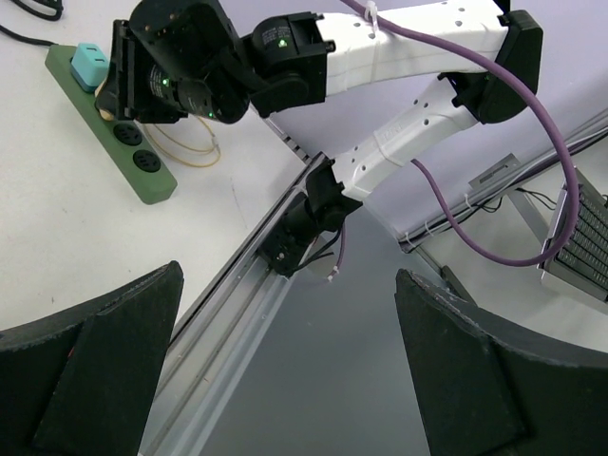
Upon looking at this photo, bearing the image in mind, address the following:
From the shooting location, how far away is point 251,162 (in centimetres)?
69.2

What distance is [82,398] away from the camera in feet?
0.274

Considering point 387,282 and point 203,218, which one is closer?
point 203,218

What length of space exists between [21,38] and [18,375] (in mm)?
607

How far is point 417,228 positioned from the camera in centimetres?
88.0

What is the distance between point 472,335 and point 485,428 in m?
0.019

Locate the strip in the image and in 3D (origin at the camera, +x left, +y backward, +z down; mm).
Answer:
(143, 175), at (208, -486, -72)

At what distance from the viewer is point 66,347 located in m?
0.078

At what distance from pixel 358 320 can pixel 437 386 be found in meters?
0.565

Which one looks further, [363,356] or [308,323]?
[363,356]

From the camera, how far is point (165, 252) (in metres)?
0.478

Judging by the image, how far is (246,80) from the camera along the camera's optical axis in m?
0.332

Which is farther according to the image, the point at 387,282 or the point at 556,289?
the point at 387,282

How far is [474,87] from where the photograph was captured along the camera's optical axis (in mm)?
405

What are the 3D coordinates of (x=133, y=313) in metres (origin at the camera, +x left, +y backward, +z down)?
(0.049, -0.108, 0.024)

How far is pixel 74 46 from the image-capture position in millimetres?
554

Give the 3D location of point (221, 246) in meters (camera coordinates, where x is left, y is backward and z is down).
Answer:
(0.118, -0.543, 0.023)
